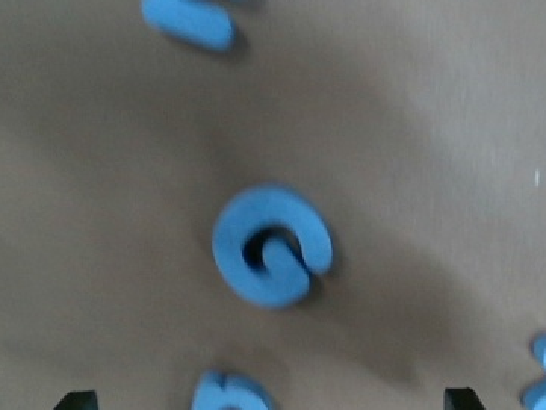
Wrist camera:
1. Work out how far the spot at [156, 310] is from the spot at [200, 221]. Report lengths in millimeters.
30 mm
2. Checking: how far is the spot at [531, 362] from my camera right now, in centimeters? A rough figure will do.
17 cm
